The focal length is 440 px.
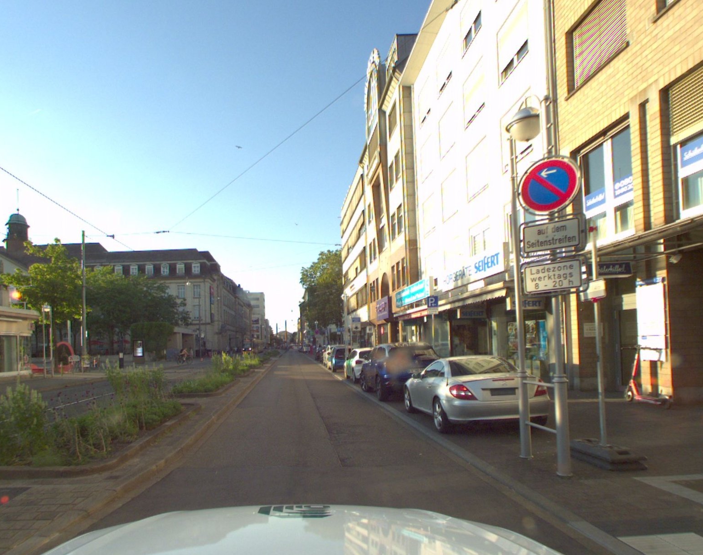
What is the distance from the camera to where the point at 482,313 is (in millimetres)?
17492

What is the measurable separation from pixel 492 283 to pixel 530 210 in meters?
11.9

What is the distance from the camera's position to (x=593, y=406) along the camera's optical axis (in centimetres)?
977

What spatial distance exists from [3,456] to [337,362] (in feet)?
70.1

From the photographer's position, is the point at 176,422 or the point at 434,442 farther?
the point at 176,422

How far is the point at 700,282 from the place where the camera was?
9930 mm

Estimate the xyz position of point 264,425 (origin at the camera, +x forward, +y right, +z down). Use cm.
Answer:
(845, -178, 295)

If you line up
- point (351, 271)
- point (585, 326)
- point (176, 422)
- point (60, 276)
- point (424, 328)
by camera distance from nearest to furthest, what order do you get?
point (176, 422) < point (585, 326) < point (424, 328) < point (60, 276) < point (351, 271)

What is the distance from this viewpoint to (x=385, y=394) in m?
12.1

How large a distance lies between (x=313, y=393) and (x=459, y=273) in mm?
6576

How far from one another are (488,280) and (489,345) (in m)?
2.40

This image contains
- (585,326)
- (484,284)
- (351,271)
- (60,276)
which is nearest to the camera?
(585,326)

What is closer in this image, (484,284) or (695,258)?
(695,258)

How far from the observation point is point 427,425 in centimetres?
846

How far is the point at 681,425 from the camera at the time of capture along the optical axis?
300 inches

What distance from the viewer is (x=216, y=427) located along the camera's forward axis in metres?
8.01

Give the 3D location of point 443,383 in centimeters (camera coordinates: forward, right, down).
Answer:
(769, 152, 183)

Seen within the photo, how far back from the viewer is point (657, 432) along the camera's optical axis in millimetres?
7245

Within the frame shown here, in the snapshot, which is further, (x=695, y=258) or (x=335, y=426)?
(x=695, y=258)

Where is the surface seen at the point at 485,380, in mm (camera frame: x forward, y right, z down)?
(7389, 2120, 1688)

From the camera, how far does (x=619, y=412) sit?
8962 millimetres

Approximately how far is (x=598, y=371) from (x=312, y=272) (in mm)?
65191

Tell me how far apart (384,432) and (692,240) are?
696cm
